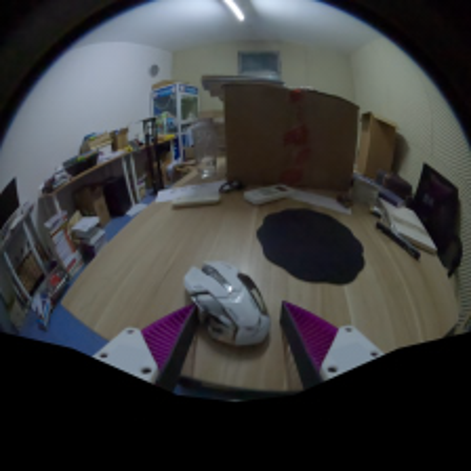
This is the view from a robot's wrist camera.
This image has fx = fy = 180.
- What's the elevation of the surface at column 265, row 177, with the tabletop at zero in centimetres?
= 2.7
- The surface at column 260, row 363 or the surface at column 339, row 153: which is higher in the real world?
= surface at column 339, row 153
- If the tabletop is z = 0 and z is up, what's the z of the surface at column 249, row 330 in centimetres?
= 3.0
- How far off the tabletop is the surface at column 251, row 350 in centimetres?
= 0.0
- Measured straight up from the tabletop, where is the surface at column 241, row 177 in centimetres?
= 2.5
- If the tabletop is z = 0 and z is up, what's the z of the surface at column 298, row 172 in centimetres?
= 5.1
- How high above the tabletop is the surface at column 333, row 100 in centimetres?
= 29.8
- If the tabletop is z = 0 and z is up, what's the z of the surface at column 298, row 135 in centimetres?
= 16.5
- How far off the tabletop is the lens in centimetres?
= 18.8
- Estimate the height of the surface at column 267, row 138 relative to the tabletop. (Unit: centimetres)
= 14.6
